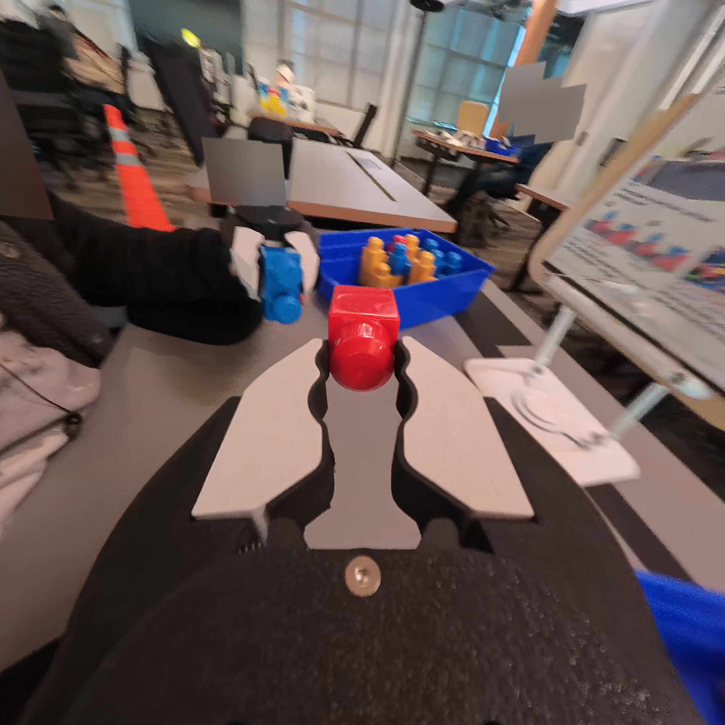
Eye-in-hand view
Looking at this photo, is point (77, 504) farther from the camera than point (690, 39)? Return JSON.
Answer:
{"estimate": false}
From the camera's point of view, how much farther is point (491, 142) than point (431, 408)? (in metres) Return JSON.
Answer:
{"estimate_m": 2.97}
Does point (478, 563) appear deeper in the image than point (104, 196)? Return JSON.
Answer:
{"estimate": false}
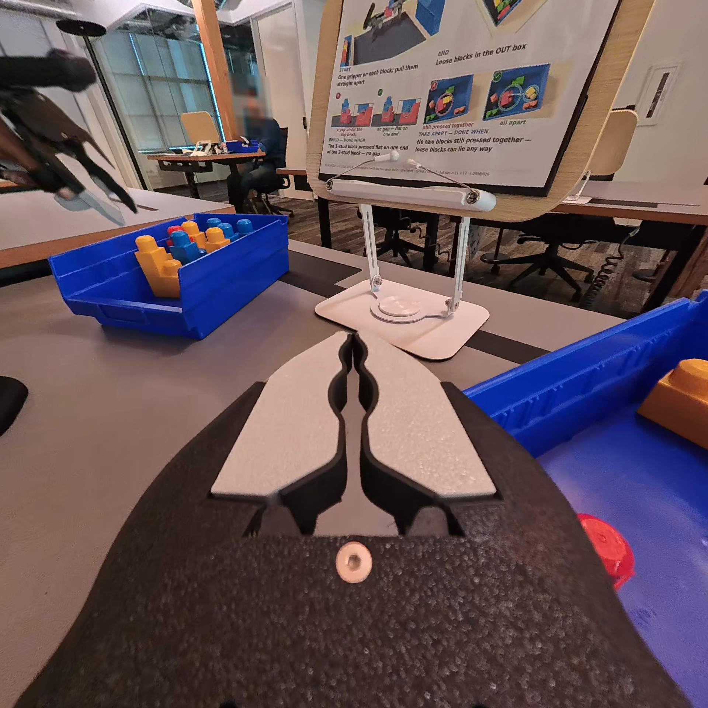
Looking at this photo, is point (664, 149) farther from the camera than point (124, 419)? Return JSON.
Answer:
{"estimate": true}
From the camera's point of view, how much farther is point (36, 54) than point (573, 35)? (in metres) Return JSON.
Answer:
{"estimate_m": 4.00}
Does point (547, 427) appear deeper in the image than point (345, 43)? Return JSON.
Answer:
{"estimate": false}
